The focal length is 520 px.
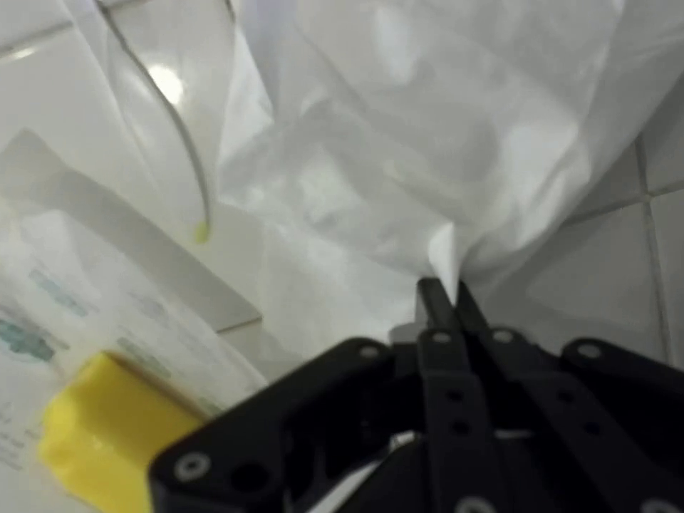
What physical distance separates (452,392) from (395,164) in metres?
0.08

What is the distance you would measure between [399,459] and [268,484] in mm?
23

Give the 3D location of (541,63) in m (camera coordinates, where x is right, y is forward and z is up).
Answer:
(0.055, 0.144, 0.053)

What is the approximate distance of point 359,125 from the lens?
155mm

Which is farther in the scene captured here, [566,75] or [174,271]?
[174,271]

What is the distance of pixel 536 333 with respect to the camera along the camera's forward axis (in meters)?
0.20

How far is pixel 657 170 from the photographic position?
6.88 inches

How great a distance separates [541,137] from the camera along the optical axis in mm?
148

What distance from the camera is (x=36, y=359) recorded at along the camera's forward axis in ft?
0.65

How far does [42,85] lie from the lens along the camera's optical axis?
166 mm

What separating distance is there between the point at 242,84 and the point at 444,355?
0.10 meters

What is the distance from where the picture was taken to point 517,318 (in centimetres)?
19.5

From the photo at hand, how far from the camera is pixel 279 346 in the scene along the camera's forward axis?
0.20m

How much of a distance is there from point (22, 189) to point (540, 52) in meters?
0.17

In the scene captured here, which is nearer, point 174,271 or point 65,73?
point 65,73

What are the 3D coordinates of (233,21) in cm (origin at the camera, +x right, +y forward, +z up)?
(-3.3, 15.9, 7.1)

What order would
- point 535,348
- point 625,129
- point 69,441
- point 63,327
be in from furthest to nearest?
point 63,327 → point 69,441 → point 625,129 → point 535,348
